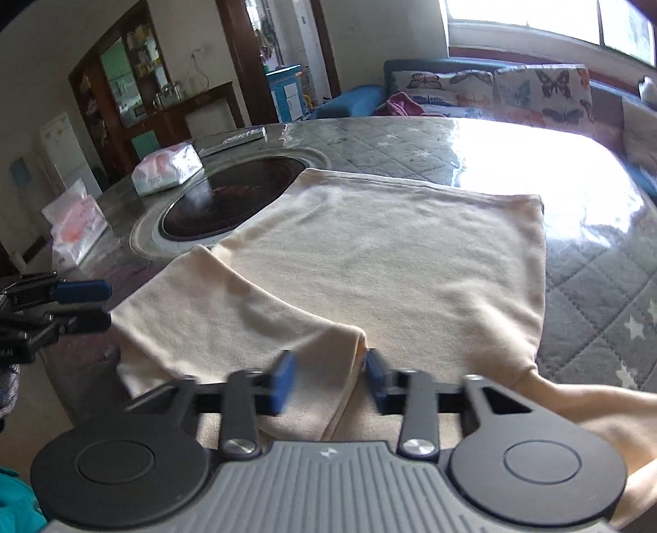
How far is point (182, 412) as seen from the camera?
7.0cm

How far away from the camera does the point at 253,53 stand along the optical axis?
204.1cm

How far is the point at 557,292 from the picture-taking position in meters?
0.182

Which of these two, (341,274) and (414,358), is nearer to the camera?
(414,358)

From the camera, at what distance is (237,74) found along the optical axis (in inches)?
81.98

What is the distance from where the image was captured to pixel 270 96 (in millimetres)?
2396

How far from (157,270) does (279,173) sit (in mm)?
223

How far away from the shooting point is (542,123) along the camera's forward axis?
1182 mm

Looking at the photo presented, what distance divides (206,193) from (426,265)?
0.365m

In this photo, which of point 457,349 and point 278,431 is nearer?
point 278,431

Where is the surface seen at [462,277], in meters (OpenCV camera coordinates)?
(0.094, -0.006, 0.201)

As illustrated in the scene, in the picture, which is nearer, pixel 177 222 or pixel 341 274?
pixel 341 274

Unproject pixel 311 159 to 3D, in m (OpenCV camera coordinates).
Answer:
(-0.024, -0.193, 0.439)

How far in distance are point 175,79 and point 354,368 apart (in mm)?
3385

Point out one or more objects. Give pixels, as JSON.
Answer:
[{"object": "counter", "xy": [596, 287]}]

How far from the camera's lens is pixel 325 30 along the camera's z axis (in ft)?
5.126

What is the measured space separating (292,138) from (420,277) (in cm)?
45.9

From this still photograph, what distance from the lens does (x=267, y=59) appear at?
3054 mm
